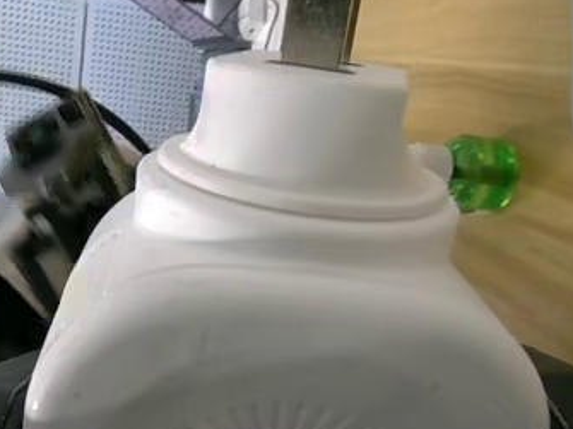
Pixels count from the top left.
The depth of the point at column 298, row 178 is 3 inches.
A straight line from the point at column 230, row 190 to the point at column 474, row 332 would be 1 inch long.
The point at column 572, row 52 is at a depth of 14 inches.
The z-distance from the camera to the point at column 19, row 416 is 3 inches.
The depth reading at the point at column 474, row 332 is 3 inches.
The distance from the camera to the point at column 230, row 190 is 3 inches.
